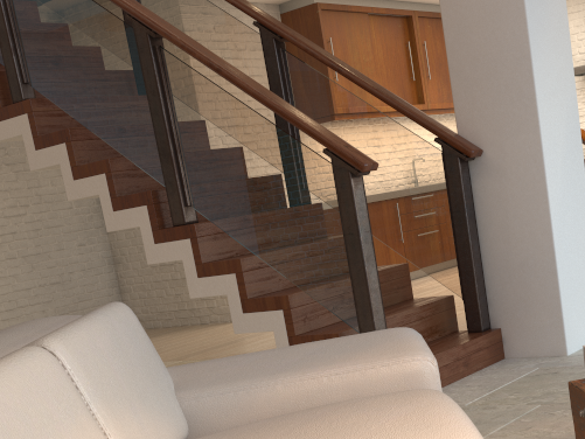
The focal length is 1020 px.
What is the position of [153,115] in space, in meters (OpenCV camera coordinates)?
(-0.65, -0.47, 5.06)

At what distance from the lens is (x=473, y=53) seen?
5059mm

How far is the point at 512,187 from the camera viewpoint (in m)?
4.99

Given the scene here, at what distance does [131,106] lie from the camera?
5.21m

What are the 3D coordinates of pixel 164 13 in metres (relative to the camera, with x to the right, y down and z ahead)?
(-0.72, -1.14, 6.24)

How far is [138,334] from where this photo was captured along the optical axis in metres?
2.61

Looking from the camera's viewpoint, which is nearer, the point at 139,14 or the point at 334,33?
the point at 139,14

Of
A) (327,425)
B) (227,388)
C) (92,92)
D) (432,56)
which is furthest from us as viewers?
(432,56)

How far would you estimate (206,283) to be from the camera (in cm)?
497

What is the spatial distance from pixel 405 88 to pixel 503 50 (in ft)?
20.6

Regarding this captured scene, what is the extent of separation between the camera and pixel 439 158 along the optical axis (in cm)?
517

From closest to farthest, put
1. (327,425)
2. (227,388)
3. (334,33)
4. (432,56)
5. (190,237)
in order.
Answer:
(327,425) → (227,388) → (190,237) → (334,33) → (432,56)

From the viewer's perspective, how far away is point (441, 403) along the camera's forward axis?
2.24 meters

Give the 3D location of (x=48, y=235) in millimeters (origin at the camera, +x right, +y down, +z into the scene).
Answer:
(-2262, 171, 9828)

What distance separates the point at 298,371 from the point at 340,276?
71.7 inches

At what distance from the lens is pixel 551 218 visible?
488cm

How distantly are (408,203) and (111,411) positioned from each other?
351 cm

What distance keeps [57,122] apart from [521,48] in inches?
96.8

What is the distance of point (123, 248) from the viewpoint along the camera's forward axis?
1024 cm

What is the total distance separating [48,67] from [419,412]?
153 inches

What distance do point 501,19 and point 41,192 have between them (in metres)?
5.94

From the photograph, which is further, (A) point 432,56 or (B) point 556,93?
(A) point 432,56

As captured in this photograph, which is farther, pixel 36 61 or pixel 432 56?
pixel 432 56
